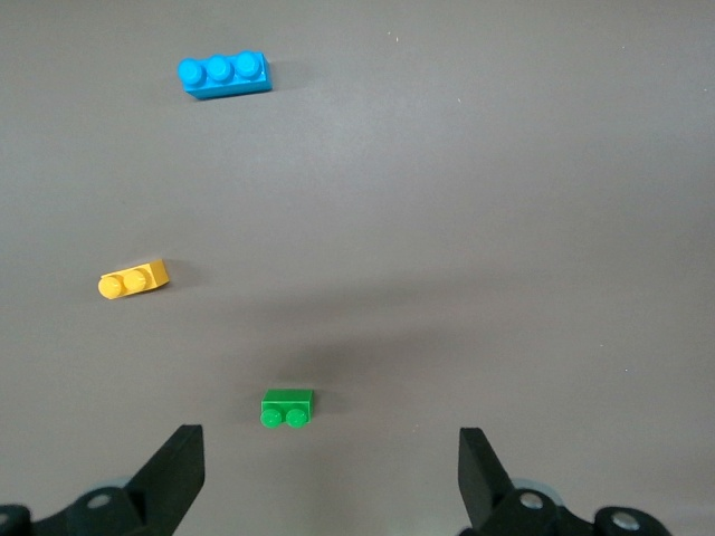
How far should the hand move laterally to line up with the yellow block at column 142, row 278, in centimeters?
25.1 centimeters left
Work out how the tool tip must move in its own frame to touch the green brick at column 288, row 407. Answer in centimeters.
8.3 centimeters left; 14.4 centimeters down; 38.0 centimeters forward
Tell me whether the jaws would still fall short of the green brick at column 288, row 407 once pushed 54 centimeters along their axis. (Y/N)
N
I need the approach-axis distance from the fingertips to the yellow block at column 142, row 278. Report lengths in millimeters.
353 millimeters
